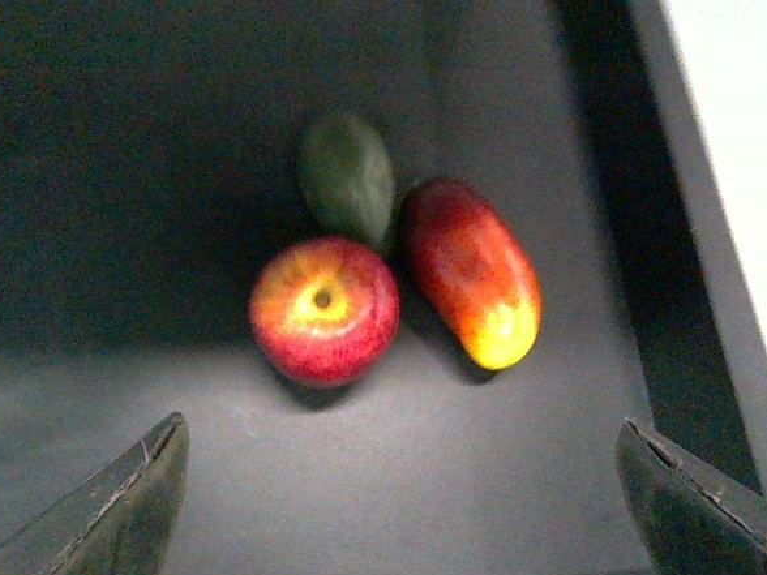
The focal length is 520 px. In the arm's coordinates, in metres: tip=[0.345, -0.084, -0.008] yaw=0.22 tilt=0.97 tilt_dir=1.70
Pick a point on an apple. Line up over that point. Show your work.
Apple: at (324, 309)
Where the gripper would land: (317, 516)
Offset right in the image ≈ -0.007 m
Offset up in the image ≈ 0.092 m
Image right, in the arm's axes = (cos(yaw), sin(yaw)) = (cos(0.22), sin(0.22)) = (0.976, 0.218)
Image up, in the arm's axes = (-sin(yaw), cos(yaw)) = (-0.218, 0.976)
Move = offset right × image right + offset up × image up = -0.007 × (0.976, 0.218) + 0.092 × (-0.218, 0.976) = (-0.027, 0.088) m
New position = tip + move = (0.345, -0.084) + (-0.027, 0.088) = (0.318, 0.004) m
Distance to move = √((-0.027)² + 0.088²) = 0.092 m
Lined up already (within 0.02 m)? 0.092 ≥ 0.02, so no
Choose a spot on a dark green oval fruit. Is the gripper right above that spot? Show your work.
Dark green oval fruit: at (347, 175)
Where the gripper would land: (317, 516)
Offset right in the image ≈ 0.003 m
Offset up in the image ≈ 0.181 m
Image right, in the arm's axes = (cos(yaw), sin(yaw)) = (cos(0.22), sin(0.22)) = (0.976, 0.218)
Image up, in the arm's axes = (-sin(yaw), cos(yaw)) = (-0.218, 0.976)
Move = offset right × image right + offset up × image up = 0.003 × (0.976, 0.218) + 0.181 × (-0.218, 0.976) = (-0.037, 0.177) m
New position = tip + move = (0.345, -0.084) + (-0.037, 0.177) = (0.308, 0.093) m
Distance to move = √((-0.037)² + 0.177²) = 0.181 m
Lined up (within 0.02 m)? 0.181 ≥ 0.02, so no
